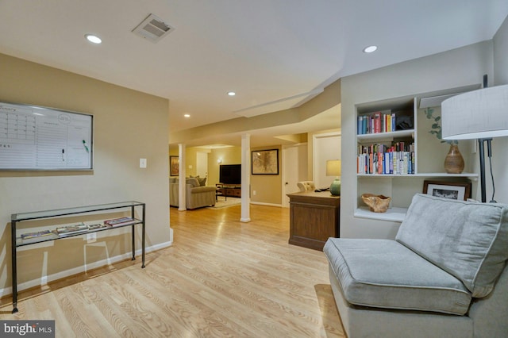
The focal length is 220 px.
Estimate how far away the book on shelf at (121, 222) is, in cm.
241.2
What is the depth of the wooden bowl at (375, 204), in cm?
245.7
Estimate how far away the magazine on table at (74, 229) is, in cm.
208.2
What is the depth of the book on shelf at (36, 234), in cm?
195.3
